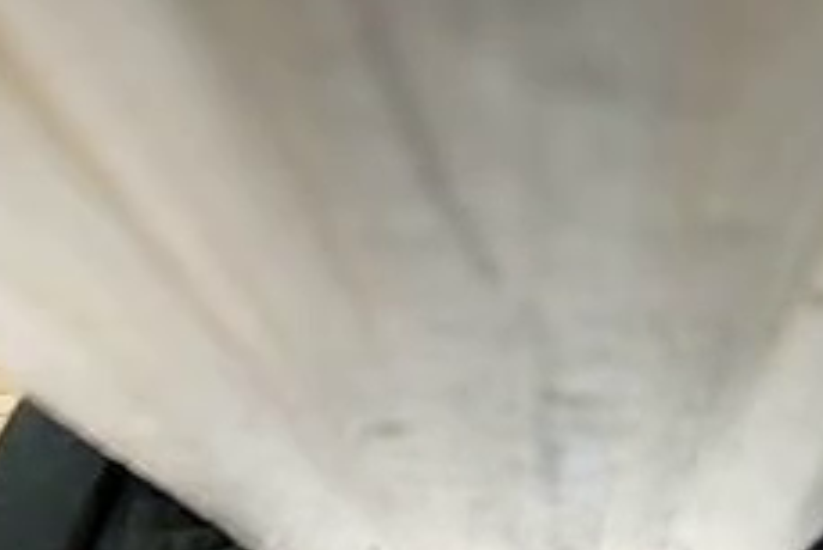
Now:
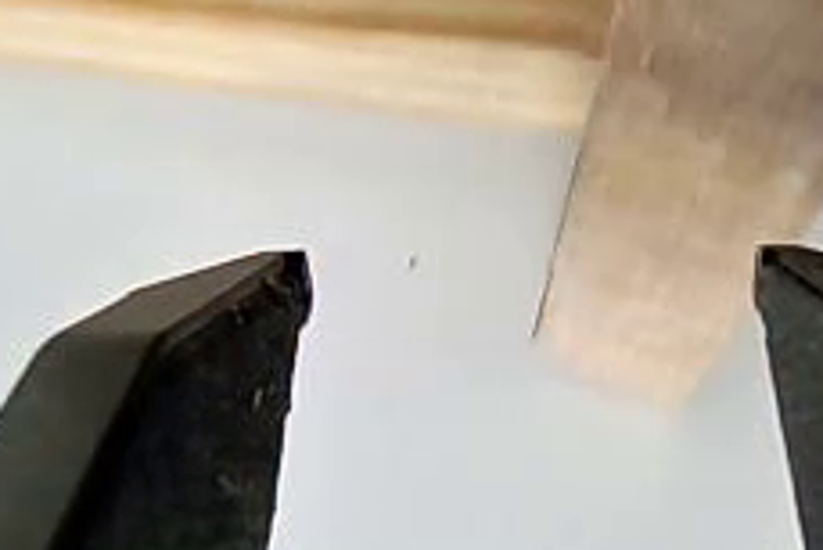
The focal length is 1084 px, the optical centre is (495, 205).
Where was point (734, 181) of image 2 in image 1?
moved
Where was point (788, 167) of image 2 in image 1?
moved
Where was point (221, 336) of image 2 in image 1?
on the gripper
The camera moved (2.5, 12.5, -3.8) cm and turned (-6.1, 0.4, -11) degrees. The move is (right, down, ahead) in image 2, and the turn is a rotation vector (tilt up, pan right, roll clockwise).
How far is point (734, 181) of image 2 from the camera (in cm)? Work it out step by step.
Same point in image 1: it moved, so can't triangulate
Depth by eye ≈ 10.8 cm
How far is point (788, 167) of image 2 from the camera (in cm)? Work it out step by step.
Same point in image 1: it moved, so can't triangulate
Depth by eye ≈ 10.2 cm
